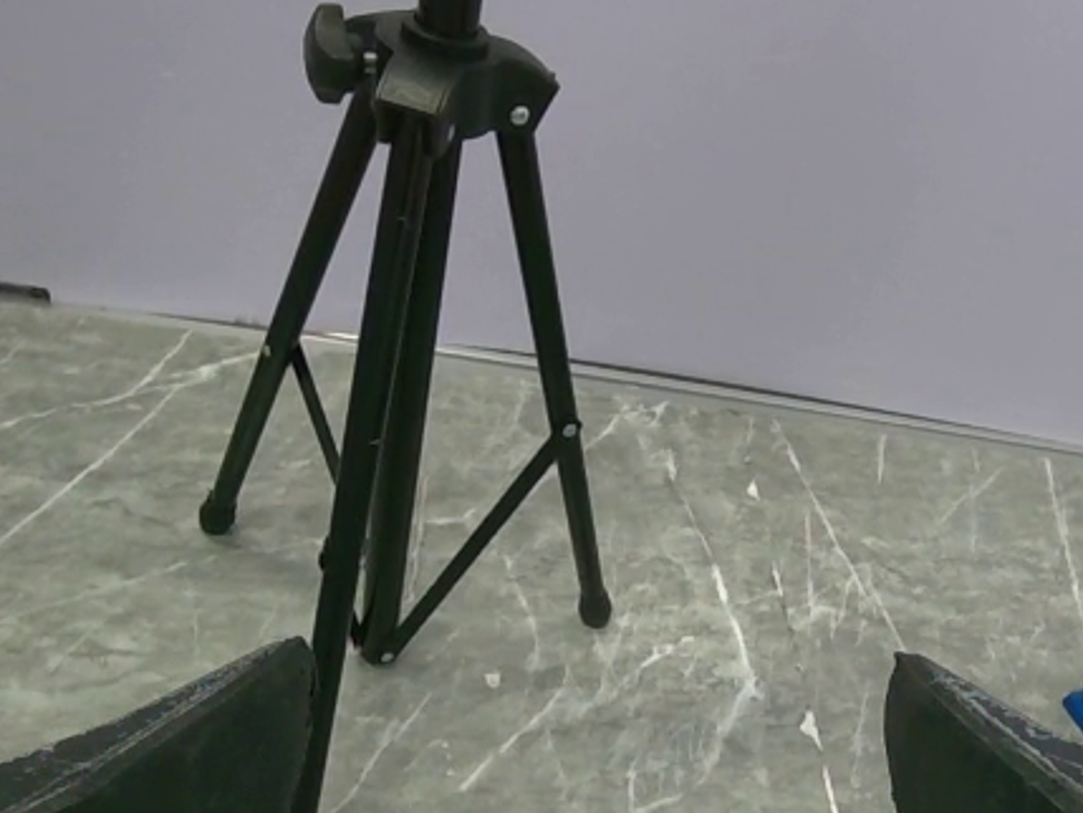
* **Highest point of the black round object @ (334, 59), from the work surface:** 12.3 inches
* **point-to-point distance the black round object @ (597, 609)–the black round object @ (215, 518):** 8.3 inches
